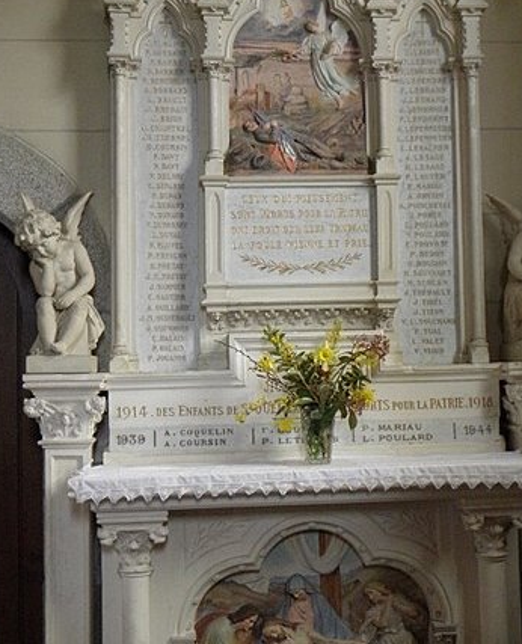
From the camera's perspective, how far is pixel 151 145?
12.8 ft

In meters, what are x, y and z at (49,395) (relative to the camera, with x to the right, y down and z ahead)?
(-0.85, 0.30, 3.60)

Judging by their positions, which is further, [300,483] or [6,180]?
[6,180]

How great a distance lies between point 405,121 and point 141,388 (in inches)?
64.9

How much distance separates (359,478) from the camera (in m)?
3.33

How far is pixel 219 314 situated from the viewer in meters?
3.78

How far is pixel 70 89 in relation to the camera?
399cm

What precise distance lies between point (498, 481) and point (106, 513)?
147 cm

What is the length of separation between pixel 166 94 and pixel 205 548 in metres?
1.94

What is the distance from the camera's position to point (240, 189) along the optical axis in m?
3.86

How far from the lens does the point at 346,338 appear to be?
12.4 feet

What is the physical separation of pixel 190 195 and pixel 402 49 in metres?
1.15

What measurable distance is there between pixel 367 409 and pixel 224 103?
1.45 metres

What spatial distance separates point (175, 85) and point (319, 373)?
57.1 inches

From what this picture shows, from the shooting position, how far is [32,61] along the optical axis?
3.99 metres

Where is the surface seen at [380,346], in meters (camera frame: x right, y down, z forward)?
(0.47, 0.09, 3.51)

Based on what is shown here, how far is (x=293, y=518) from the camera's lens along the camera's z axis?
3.64 metres

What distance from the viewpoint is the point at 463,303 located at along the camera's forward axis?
3.88m

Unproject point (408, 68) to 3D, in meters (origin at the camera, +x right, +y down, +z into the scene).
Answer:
(0.65, -1.13, 3.99)

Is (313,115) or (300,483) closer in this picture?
(300,483)

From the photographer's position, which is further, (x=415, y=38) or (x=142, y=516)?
(x=415, y=38)
